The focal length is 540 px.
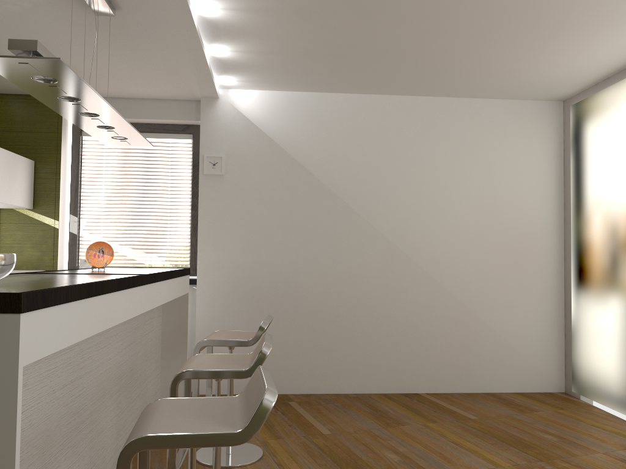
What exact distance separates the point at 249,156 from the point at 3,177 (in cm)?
200

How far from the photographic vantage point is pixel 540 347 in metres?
5.07

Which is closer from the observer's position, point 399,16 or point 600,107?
point 399,16

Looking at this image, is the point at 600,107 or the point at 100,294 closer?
the point at 100,294

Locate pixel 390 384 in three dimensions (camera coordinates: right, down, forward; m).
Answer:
(0.71, 1.37, 4.94)

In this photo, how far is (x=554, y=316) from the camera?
5087 mm

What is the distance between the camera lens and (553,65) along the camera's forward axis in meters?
4.22

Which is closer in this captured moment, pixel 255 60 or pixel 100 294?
pixel 100 294

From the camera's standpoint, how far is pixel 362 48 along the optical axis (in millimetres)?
3935

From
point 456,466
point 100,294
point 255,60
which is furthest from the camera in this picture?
point 255,60

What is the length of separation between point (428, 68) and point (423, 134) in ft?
2.77

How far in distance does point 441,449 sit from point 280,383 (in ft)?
5.80

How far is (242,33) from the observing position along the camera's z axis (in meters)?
3.69

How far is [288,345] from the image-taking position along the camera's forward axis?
4886 mm

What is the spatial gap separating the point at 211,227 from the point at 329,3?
7.63 feet

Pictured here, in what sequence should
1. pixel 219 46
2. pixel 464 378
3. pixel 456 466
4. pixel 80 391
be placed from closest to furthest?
pixel 80 391 → pixel 456 466 → pixel 219 46 → pixel 464 378

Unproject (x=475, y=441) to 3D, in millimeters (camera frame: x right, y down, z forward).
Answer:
(1101, 1402, 3663)

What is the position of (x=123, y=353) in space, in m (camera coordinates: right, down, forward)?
(-1.11, 0.69, 3.16)

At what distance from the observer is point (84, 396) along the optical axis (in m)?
2.51

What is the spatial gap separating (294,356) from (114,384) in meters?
2.12

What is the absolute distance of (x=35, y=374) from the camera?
6.50ft

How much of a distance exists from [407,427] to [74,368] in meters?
2.48

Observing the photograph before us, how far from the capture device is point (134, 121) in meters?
5.08
